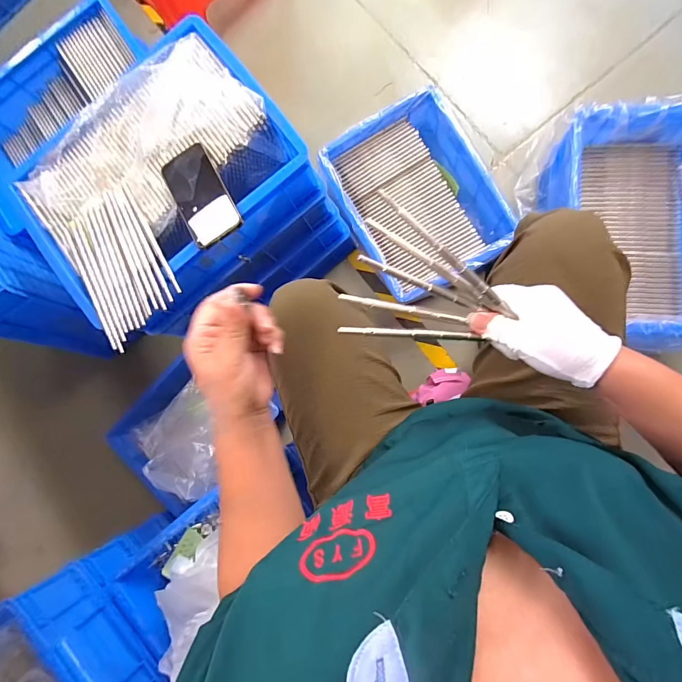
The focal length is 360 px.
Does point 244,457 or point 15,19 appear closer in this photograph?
point 244,457

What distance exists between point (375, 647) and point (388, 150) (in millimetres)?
907

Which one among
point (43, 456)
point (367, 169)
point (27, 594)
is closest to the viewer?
point (27, 594)

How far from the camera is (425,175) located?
83.5cm

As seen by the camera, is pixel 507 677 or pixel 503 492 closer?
pixel 507 677

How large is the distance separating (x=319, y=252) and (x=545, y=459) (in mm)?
670

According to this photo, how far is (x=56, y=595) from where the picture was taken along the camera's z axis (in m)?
0.60

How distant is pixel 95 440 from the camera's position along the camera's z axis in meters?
1.09

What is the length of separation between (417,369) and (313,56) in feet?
2.81

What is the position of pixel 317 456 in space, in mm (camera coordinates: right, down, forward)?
(-29, 153, 480)

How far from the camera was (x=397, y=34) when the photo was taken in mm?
929

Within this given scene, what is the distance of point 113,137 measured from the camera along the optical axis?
0.59 m

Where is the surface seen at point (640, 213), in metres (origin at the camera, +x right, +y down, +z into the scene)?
(0.593, -0.251, 0.682)

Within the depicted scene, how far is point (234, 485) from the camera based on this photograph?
13.54 inches

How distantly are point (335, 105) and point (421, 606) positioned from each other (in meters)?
1.08

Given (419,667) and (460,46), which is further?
(460,46)

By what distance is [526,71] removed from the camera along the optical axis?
2.738 feet

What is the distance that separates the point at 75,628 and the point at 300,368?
558 millimetres

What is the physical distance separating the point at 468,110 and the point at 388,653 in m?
1.06

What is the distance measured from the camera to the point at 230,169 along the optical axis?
0.59m

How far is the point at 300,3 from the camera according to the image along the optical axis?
0.99 m

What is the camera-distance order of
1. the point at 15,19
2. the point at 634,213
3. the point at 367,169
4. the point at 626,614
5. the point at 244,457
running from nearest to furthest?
the point at 626,614 → the point at 244,457 → the point at 634,213 → the point at 367,169 → the point at 15,19

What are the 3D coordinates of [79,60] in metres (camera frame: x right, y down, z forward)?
(-0.513, -0.556, 0.775)
